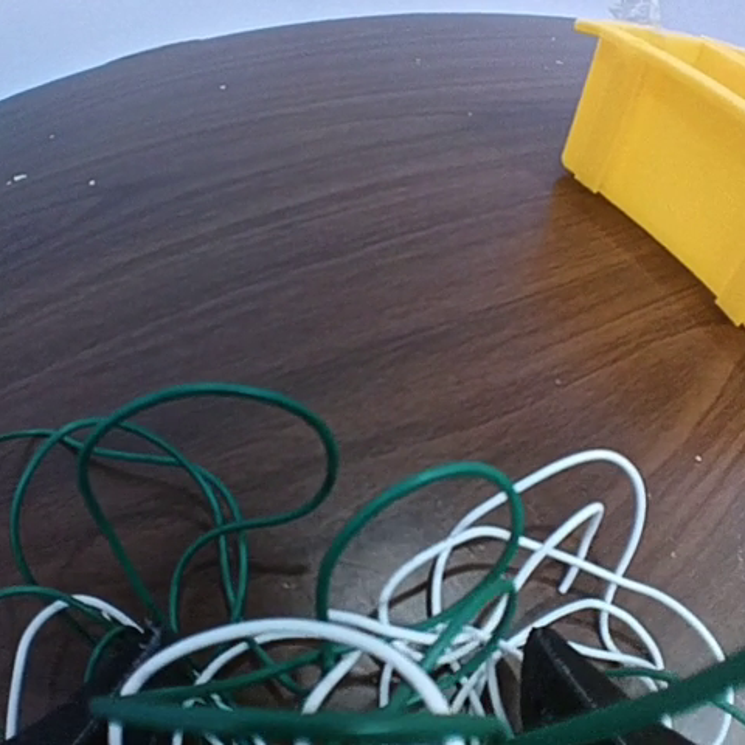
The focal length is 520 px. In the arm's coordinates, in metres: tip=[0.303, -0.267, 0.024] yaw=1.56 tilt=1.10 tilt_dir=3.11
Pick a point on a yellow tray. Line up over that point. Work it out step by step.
Yellow tray: pixel (699, 135)
Going straight down, the gripper lands at: (349, 667)
Offset right in the picture ≈ 0.132 m
Offset up in the picture ≈ 0.155 m
Picture right, in the arm's axes = (cos(yaw), sin(yaw)) = (cos(1.56), sin(1.56)) = (0.011, 1.000)
Picture up, in the arm's axes = (-sin(yaw), cos(yaw)) = (-1.000, 0.011)
Move = offset right · picture right + offset up · picture up = 0.132 · (0.011, 1.000) + 0.155 · (-1.000, 0.011) = (-0.154, 0.134) m
Goal = tip + move = (0.303, -0.267) + (-0.154, 0.134) = (0.149, -0.133) m
Distance to move = √((-0.154)² + 0.134²) = 0.204 m
Lined up before the move (within 0.02 m)? 0.204 ≥ 0.02, so no
